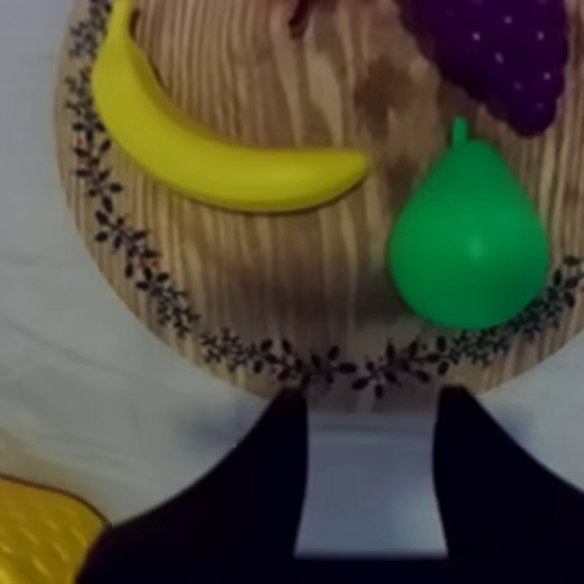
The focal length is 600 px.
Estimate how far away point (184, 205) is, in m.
0.311
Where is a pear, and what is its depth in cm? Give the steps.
Location: (468, 239)
Edge pixels: (430, 321), (516, 177)
Apparent size = √((516 - 430)² + (321 - 177)²) = 168 px
Actual size ≈ 7.5 cm
Depth = focal length · actual size / apparent size = 600 · 7.5 / 168 = 26.8 cm
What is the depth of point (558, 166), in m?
0.286
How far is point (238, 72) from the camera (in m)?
0.294
